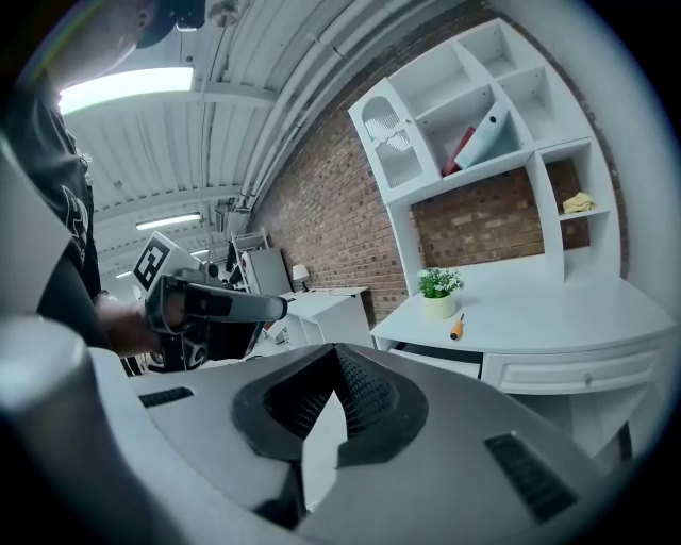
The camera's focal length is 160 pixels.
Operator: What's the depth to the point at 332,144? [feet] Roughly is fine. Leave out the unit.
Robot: 4
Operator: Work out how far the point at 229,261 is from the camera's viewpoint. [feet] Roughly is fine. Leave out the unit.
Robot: 11
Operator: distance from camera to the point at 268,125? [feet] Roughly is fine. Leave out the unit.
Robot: 4
